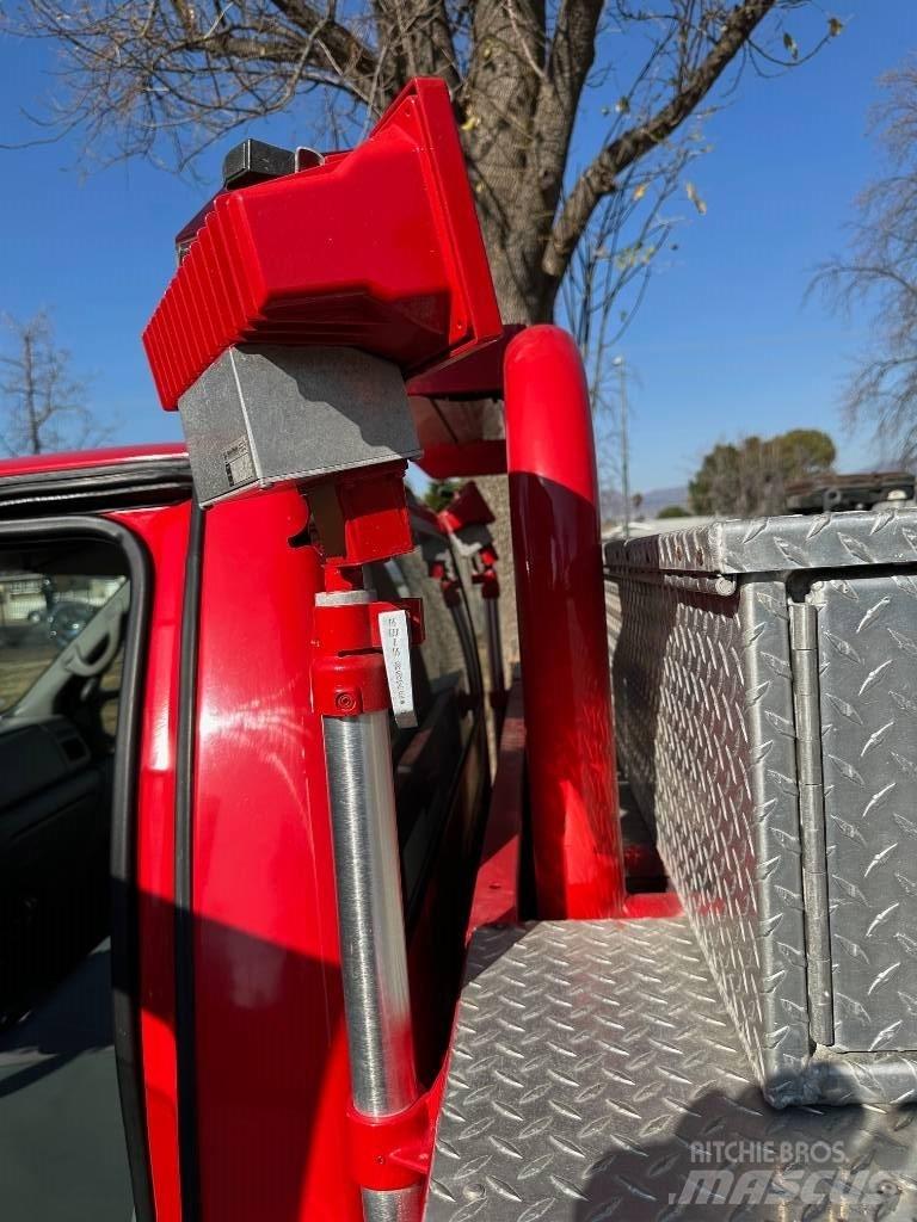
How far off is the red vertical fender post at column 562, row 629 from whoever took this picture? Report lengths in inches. 53.5 in.
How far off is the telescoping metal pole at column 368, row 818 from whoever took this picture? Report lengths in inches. 38.4 in.
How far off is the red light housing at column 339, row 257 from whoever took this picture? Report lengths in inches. 33.7 in.
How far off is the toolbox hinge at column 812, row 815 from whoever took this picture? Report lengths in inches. 37.4 in.
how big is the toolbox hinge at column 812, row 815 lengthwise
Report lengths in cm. 36.0 cm.
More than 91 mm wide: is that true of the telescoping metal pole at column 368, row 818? No.
